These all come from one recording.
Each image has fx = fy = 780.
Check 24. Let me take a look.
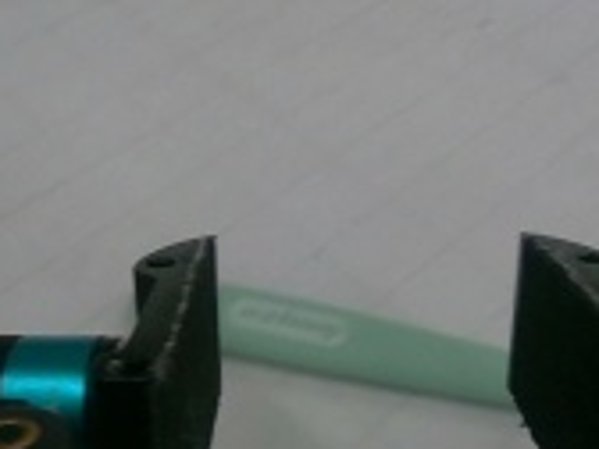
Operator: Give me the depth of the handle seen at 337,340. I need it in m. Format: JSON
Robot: {"answer_m": 0.161}
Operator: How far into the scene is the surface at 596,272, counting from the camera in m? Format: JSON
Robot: {"answer_m": 0.090}
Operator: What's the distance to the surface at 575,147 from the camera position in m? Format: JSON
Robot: {"answer_m": 0.203}
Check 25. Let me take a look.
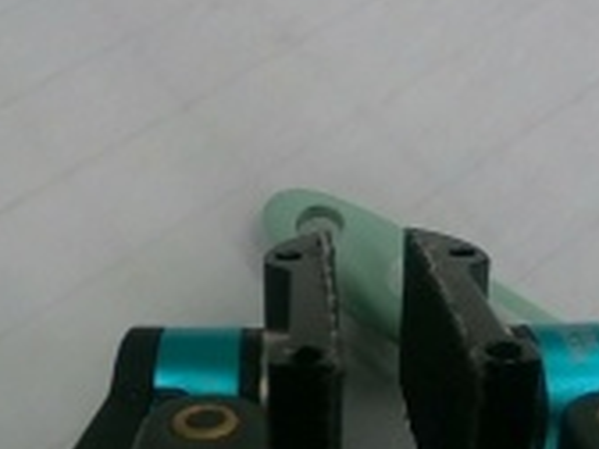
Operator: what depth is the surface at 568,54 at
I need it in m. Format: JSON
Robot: {"answer_m": 0.141}
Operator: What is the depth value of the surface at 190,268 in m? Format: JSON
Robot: {"answer_m": 0.119}
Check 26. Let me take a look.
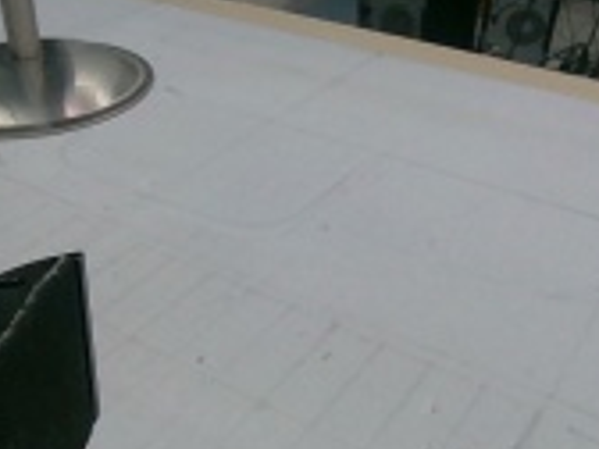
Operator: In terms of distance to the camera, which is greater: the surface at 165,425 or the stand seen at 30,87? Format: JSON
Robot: {"answer": "stand seen at 30,87"}
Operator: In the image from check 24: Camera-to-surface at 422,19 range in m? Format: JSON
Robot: {"answer_m": 0.240}
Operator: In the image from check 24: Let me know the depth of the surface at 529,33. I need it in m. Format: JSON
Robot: {"answer_m": 0.236}
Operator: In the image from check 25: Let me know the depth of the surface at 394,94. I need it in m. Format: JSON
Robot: {"answer_m": 0.136}
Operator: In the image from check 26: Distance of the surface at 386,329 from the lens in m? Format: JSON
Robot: {"answer_m": 0.285}
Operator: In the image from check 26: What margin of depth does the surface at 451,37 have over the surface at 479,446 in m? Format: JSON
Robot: {"answer_m": 1.748}
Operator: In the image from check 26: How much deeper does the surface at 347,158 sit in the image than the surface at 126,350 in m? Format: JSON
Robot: {"answer_m": 0.126}
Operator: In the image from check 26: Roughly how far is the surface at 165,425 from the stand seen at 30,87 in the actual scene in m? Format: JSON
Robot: {"answer_m": 0.270}
